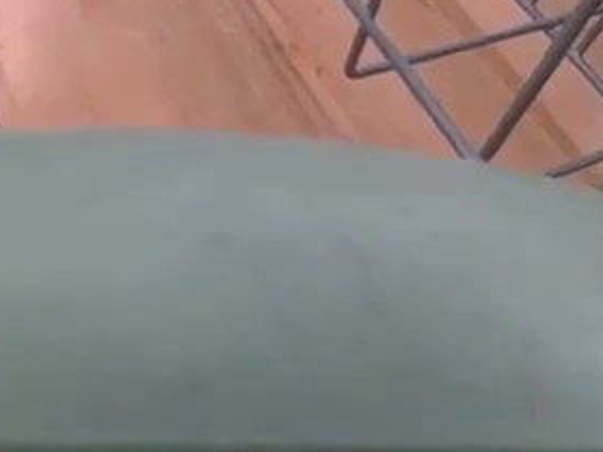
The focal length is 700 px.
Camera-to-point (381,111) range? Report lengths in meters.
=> 0.319
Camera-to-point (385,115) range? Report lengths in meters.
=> 0.318
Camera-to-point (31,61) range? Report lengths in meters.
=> 0.292
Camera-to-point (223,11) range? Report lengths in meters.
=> 0.332
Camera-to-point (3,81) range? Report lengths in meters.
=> 0.284
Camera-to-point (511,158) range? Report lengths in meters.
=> 0.319
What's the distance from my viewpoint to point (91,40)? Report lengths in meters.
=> 0.306
